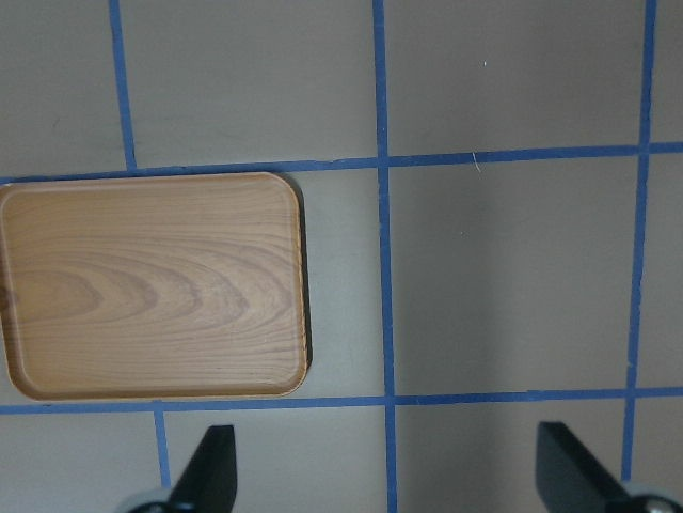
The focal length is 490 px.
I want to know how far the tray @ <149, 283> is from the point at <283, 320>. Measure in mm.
139
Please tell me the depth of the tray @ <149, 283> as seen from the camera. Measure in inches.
19.6
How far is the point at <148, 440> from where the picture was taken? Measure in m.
0.526
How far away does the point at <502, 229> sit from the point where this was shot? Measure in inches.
18.8
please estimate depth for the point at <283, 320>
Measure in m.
0.497
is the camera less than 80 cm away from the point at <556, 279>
Yep
